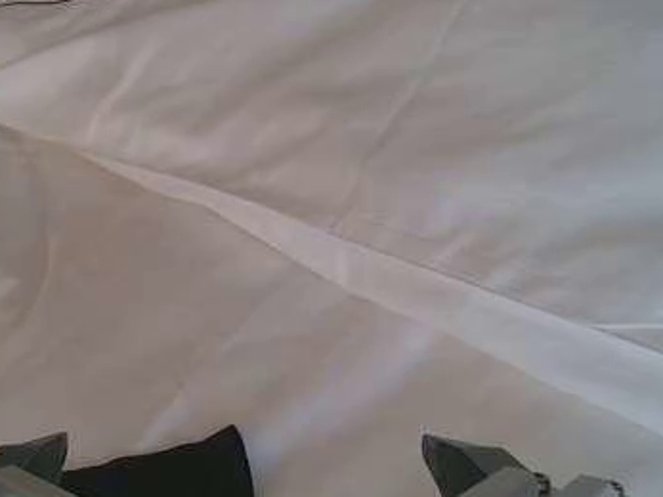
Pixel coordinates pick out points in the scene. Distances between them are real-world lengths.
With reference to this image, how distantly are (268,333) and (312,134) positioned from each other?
10.8 centimetres

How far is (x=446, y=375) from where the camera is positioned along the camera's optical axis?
12.96 inches

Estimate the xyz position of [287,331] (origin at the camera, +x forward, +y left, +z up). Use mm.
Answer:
(386, 23, -43)

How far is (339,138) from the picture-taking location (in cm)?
39.2

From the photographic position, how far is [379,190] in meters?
0.363

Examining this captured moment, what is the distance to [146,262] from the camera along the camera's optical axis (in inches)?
18.76

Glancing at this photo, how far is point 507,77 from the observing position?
35.7cm

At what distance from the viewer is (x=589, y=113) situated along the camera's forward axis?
32.9 centimetres

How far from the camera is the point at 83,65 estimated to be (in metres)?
0.593

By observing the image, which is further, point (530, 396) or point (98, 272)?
point (98, 272)

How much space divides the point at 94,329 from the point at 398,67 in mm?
233

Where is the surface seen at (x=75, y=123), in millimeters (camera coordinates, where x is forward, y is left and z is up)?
(597, 210, 104)

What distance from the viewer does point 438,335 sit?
13.54 inches

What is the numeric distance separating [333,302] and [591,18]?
0.174 metres

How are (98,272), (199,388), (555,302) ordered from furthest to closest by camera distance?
(98,272)
(199,388)
(555,302)

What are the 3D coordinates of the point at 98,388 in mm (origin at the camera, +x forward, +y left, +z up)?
(406, 131, -79)

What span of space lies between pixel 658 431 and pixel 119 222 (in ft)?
1.241

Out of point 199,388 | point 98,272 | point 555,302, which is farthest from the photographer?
point 98,272

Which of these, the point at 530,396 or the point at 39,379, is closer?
the point at 530,396

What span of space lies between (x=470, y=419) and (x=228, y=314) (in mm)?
154

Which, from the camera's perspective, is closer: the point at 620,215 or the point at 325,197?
the point at 620,215

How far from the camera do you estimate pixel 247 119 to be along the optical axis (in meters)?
0.444

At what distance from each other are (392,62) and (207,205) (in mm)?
146
